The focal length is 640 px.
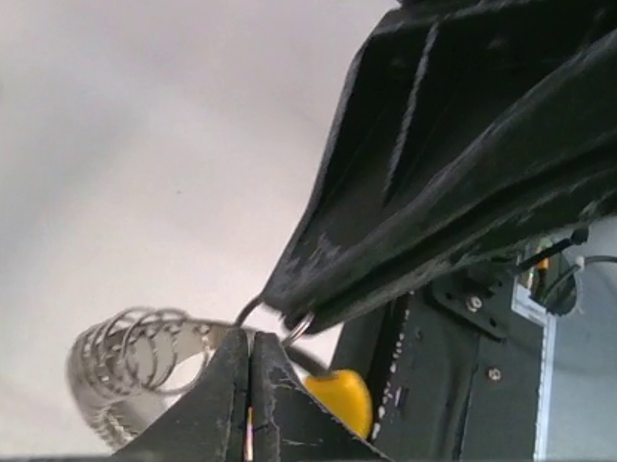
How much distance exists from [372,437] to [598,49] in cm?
31.0

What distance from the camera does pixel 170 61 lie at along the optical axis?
487 mm

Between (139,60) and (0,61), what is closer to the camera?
(0,61)

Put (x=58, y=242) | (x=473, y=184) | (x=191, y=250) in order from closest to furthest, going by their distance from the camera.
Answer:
(x=473, y=184) → (x=58, y=242) → (x=191, y=250)

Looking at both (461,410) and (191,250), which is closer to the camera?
(191,250)

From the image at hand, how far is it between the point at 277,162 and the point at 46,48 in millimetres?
180

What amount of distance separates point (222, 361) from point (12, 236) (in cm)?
28.1

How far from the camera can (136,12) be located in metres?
0.50

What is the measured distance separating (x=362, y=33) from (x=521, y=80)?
0.50 metres

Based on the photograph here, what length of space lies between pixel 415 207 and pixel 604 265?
0.52 metres

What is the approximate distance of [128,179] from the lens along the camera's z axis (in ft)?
1.35

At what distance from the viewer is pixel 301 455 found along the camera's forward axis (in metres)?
0.08

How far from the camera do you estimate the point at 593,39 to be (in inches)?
5.48

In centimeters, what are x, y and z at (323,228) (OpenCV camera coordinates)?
(0.3, -0.1, 16.2)

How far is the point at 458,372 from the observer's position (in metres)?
0.45

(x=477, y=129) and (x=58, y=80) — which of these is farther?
(x=58, y=80)

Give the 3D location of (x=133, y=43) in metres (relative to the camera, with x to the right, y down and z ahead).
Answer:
(-0.131, -0.139, 0.478)

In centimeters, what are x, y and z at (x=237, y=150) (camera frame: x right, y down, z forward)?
(-5.3, -5.8, 46.9)

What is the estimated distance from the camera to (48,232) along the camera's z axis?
365 mm

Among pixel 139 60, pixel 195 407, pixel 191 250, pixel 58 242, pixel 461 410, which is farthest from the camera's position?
pixel 139 60

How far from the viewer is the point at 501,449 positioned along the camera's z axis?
1.405 ft

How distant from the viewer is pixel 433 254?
0.15 meters

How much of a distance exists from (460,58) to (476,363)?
33.7cm
